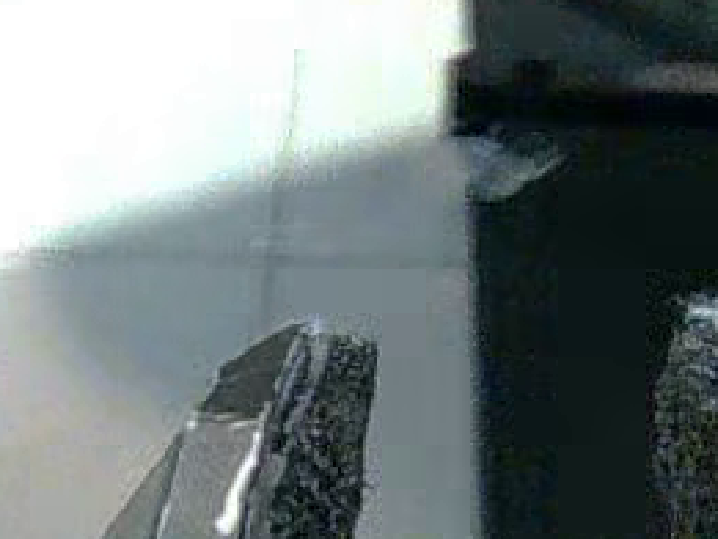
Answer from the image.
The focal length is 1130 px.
Q: Can you tell how far the spot at pixel x=474, y=504 is from the camera?
A: around 85.0 cm
Q: Can you tell how far the spot at pixel x=23, y=254 is from the camera?
A: around 103.2 cm
Q: Can you tell how far the spot at pixel x=471, y=61 is from the camera?
A: around 98.6 cm
Q: Can you tell how far the spot at pixel x=331, y=507 is from the camera?
A: around 9.3 cm
Q: Can you tell how far the spot at pixel x=34, y=248 is from the camera?
A: around 103.2 cm
